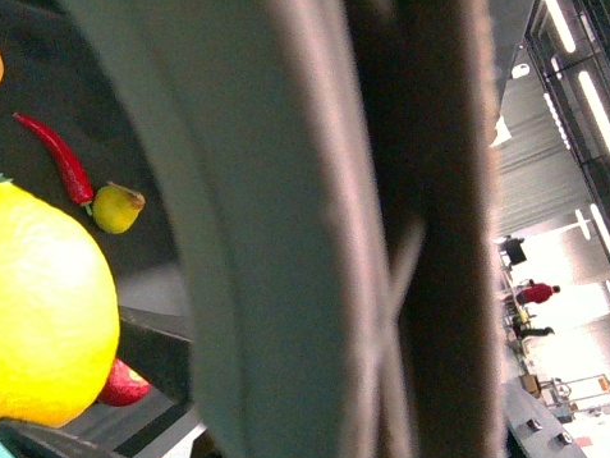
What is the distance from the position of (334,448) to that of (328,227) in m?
0.031

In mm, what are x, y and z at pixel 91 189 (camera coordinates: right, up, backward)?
(-305, 56, -713)

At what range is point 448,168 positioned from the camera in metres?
0.073

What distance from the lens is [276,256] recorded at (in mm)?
60

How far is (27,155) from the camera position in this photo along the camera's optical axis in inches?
26.10

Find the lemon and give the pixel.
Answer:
(9, 308)

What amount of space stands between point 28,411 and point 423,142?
12.5 centimetres

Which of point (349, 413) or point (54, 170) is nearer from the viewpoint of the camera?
point (349, 413)

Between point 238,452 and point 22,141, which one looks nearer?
point 238,452

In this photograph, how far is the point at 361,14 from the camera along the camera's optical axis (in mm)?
68

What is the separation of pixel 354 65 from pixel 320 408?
46 mm

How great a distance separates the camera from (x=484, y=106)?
0.236 feet

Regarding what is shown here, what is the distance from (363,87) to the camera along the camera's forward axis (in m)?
0.073

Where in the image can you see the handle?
(353,246)

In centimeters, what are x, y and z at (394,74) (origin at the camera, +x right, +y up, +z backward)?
(1.2, 2.1, -7.1)

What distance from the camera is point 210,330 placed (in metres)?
0.069

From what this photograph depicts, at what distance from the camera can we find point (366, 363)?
64mm
